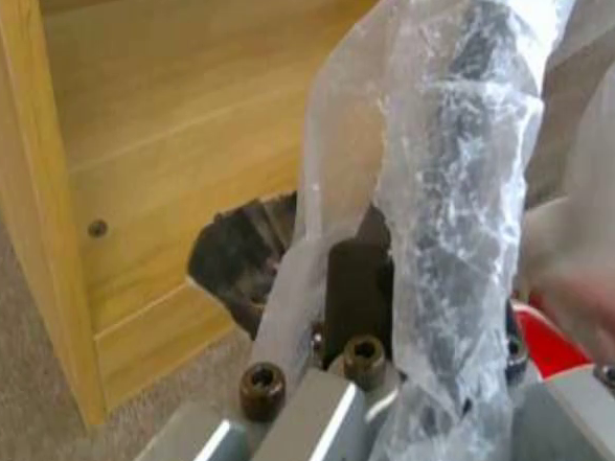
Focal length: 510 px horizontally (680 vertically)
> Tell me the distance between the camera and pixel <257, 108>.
Around 53.1 cm.
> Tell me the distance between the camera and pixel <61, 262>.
Around 31.6 cm.
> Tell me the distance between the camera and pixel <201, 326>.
Around 44.7 cm.
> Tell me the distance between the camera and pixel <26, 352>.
Around 45.5 cm.
